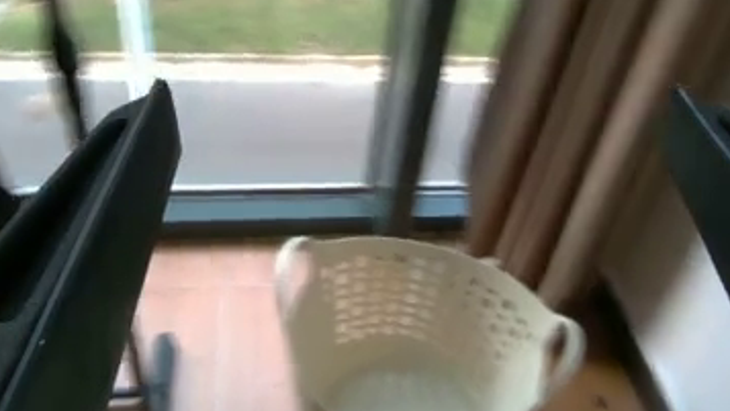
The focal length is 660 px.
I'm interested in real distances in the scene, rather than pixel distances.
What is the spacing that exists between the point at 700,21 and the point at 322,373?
829mm

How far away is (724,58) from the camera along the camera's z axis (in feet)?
3.142

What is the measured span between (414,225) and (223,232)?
1.429 feet

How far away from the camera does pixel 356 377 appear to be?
4.038 feet

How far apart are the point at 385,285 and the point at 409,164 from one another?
0.252m

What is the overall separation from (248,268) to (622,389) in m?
0.815

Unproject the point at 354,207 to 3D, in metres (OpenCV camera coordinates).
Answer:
(-0.025, 0.004, 1.568)

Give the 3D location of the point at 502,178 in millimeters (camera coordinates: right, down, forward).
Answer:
(262, -52, 1267)

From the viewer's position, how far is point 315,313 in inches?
46.63

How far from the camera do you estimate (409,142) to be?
1.262 meters

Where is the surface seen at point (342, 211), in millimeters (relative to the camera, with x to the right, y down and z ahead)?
(-53, 13, 1558)

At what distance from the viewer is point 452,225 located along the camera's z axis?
1576 millimetres

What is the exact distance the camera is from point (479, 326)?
1184 mm

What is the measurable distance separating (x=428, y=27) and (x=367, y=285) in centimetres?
46.7

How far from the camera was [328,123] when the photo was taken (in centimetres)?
148.5

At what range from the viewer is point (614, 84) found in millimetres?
1051

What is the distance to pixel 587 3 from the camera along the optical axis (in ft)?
3.294

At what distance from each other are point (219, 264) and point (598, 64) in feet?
2.905
